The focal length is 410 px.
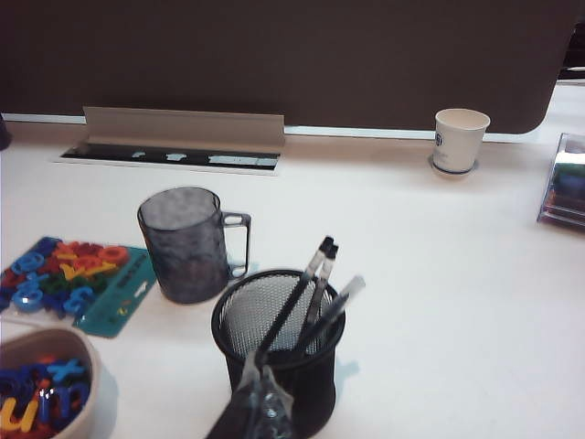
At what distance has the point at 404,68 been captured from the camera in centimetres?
65.5

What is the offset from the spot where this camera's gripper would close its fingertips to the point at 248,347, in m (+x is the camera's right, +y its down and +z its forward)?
(-0.031, 0.067, 0.238)

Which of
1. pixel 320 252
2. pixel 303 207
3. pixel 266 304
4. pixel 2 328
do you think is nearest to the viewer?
pixel 320 252

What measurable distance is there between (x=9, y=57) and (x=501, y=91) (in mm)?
851

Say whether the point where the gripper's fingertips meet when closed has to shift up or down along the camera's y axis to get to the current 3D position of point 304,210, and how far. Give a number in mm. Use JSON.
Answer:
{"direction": "up", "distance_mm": 47}

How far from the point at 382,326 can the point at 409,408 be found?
0.08 m

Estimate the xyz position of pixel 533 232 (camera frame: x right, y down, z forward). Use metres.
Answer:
(0.285, 0.018, 0.506)

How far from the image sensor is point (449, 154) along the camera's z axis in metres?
0.59

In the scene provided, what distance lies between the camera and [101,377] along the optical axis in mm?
357

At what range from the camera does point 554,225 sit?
0.52m

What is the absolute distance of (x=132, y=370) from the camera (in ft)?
1.19

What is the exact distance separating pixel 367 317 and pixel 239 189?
11.40 inches

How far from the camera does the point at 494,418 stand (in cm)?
31.8

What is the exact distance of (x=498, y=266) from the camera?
0.46 metres

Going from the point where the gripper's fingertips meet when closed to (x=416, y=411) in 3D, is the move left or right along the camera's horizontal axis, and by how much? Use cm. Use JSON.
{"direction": "right", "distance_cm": 10.1}

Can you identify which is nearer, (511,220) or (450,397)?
(450,397)

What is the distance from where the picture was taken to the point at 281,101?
2.364ft

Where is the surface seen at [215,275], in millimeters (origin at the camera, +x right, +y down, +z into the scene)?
(-83, 58, 417)

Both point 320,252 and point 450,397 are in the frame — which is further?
point 450,397

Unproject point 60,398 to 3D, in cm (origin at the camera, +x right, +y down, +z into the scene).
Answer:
(-17.4, 13.2, 30.6)

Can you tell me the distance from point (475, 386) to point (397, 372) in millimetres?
63

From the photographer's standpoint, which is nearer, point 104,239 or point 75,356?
point 75,356

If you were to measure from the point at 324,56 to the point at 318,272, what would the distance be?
40.0 centimetres

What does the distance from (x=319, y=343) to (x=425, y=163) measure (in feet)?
1.48

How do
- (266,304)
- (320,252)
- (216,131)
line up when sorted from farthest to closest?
(216,131), (266,304), (320,252)

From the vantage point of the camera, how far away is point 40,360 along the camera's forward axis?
0.34 meters

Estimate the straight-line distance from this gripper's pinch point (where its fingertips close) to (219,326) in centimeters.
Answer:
19.1
